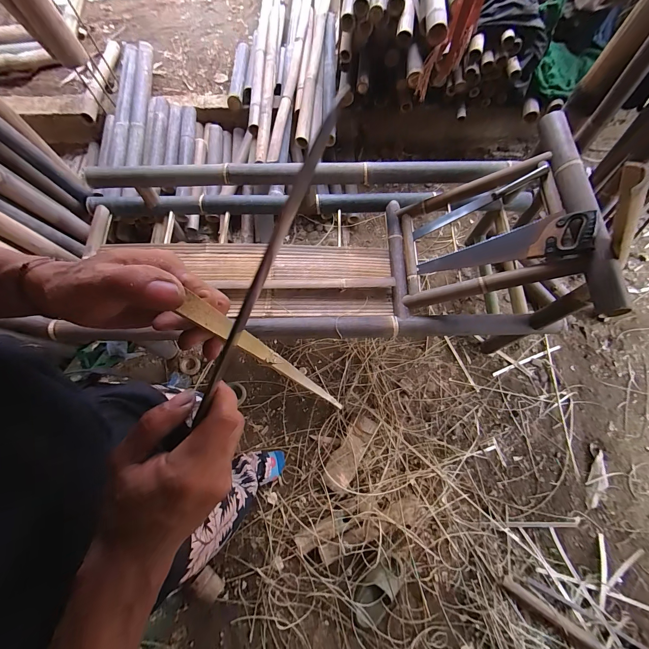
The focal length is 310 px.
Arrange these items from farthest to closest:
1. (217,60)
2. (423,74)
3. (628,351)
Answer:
(217,60), (628,351), (423,74)

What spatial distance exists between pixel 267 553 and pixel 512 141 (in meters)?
2.217

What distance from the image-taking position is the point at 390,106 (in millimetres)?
1483

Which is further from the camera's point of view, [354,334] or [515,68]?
[515,68]

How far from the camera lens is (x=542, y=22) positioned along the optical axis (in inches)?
49.13

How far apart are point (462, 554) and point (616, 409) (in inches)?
32.99

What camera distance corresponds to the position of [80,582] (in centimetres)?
19.5

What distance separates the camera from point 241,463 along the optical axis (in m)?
1.062

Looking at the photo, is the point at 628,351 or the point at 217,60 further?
the point at 217,60

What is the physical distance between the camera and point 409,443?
3.846 feet

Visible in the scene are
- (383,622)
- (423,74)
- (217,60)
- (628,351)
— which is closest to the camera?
(383,622)

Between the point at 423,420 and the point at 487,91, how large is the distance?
1.515m

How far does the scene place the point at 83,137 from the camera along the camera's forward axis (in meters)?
1.594

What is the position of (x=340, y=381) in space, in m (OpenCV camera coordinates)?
(0.065, 0.238, 1.284)

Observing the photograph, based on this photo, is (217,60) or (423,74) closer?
(423,74)

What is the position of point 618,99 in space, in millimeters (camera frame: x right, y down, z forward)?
(938, -718, 977)

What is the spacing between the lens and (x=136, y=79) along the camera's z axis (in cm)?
148.6

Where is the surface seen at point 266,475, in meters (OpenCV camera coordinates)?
(-0.215, 0.559, 1.131)

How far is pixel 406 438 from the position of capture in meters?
1.179

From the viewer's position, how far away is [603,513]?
110.5cm

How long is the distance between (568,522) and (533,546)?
0.538 feet

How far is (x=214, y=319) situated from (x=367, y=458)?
107.7 centimetres

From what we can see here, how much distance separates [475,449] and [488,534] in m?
0.279
